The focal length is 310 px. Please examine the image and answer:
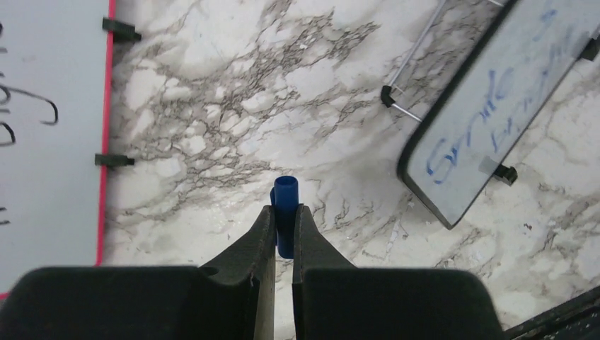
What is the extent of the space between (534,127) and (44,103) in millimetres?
524

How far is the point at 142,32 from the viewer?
37.1 centimetres

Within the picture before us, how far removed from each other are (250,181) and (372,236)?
155mm

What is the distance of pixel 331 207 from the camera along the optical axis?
1.166ft

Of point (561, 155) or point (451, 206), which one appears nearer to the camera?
point (451, 206)

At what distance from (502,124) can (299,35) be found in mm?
234

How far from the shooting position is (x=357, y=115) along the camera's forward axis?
354 millimetres

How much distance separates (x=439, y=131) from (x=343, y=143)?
0.185 meters

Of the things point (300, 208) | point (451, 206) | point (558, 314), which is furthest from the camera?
point (558, 314)

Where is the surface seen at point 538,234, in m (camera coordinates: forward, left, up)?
(0.341, -0.265, -0.068)

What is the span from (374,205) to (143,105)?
30.2 centimetres

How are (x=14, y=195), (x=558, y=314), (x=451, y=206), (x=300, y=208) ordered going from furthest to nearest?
(x=558, y=314) → (x=14, y=195) → (x=451, y=206) → (x=300, y=208)

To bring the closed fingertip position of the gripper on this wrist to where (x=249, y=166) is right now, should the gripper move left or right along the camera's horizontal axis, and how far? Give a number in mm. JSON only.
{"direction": "left", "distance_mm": 56}

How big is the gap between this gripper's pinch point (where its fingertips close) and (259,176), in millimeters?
217

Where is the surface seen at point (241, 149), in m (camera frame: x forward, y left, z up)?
(0.362, 0.072, 0.029)

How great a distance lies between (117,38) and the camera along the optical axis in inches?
13.95

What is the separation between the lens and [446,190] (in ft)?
0.784

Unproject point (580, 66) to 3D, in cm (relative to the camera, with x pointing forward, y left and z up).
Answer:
(33.9, -31.0, 11.9)

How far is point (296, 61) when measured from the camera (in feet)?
1.177

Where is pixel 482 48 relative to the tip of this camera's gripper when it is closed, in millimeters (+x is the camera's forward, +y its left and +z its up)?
(12, -102, 85)

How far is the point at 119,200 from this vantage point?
37.1 centimetres

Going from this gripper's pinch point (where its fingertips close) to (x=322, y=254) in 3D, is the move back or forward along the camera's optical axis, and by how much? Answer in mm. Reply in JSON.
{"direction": "back", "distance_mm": 63}

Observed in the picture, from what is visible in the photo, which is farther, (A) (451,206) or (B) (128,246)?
(B) (128,246)

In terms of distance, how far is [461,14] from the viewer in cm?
34.6

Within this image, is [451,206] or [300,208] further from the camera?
[451,206]

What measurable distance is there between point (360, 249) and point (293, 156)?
133mm

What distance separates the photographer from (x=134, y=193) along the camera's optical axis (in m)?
0.370
